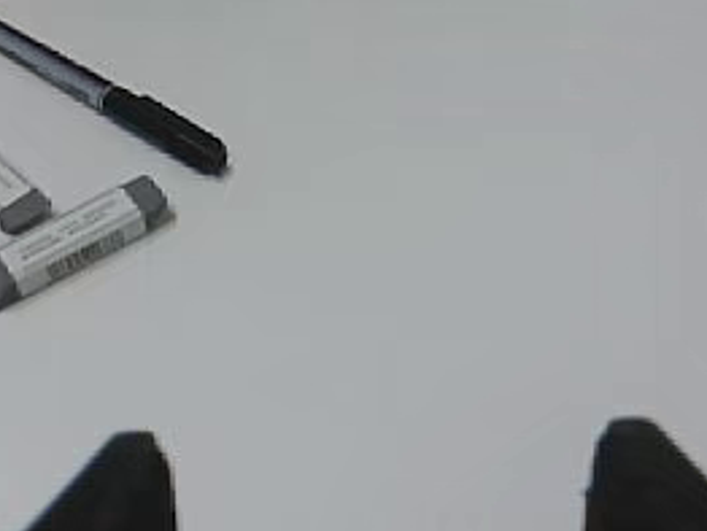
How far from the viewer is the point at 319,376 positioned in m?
0.40

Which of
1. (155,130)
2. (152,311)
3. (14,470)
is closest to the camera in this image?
(14,470)

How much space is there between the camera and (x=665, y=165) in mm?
441

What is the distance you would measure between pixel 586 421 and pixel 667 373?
30mm

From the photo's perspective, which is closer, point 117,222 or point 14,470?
point 14,470

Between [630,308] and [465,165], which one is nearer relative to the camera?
[630,308]

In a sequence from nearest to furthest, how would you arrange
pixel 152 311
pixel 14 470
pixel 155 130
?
pixel 14 470, pixel 152 311, pixel 155 130

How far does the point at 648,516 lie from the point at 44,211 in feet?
1.16

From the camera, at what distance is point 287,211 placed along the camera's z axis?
433 mm

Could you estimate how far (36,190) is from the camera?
42.9 cm

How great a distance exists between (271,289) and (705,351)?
13.5 cm

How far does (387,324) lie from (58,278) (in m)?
0.10

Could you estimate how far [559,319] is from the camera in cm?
40.6

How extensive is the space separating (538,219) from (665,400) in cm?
7.6

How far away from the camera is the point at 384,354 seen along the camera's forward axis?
400mm

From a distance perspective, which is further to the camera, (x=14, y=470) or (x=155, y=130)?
(x=155, y=130)

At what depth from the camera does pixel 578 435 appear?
0.38m

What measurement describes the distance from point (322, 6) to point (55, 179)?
0.394 ft

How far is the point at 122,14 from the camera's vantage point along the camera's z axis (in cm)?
49.0

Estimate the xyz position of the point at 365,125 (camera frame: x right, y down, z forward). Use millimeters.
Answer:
(4, -48, 455)

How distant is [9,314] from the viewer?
0.41m

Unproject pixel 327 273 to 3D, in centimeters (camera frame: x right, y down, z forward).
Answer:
(-0.8, 0.3, 41.8)

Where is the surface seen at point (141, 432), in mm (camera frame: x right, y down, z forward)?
(-60, 48, 381)
